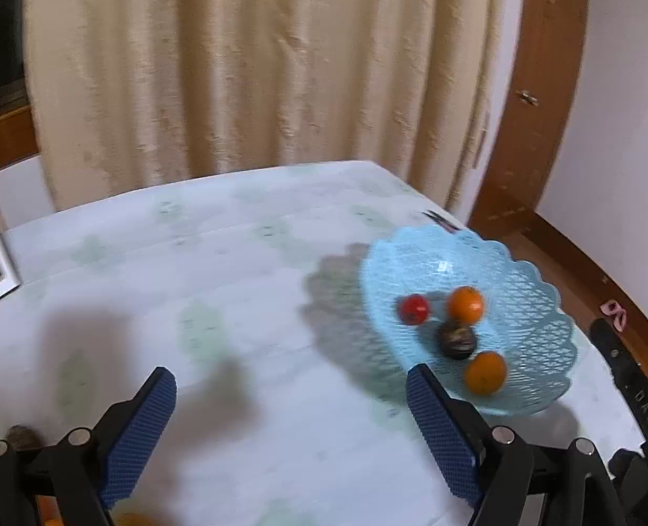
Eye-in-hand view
Tell which is farther away: point (218, 240) or point (43, 200).

Point (43, 200)

Tell which is farther away: point (526, 282) or point (201, 459).

Point (526, 282)

Tell which is farther away: point (330, 85) or point (231, 261).

Point (330, 85)

Can you tell how far point (388, 107) is from the camera (centimetres)?

Approximately 78.4 centimetres

For the log: distance between point (201, 459) and point (231, 261) (centimetres)?

Approximately 20.6 centimetres

